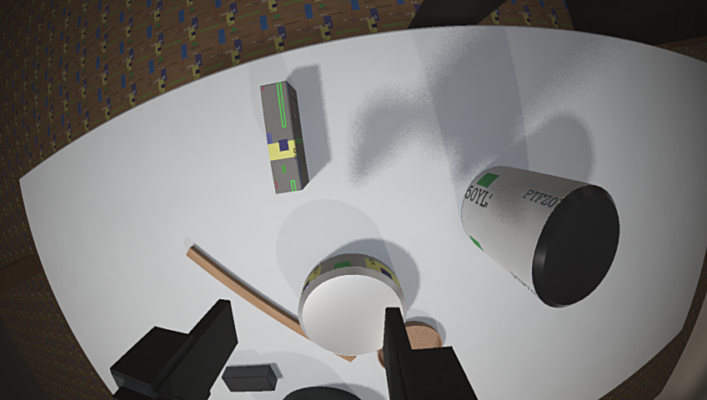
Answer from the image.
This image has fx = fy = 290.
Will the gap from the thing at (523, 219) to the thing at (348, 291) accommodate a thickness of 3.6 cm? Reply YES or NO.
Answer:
YES.
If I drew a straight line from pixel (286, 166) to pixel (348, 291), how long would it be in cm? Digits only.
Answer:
9.8
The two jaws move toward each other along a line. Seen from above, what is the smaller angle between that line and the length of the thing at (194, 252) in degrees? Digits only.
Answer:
37
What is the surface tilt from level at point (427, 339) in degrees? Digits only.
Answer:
0
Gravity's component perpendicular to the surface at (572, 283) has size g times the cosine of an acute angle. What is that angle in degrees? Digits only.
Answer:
0
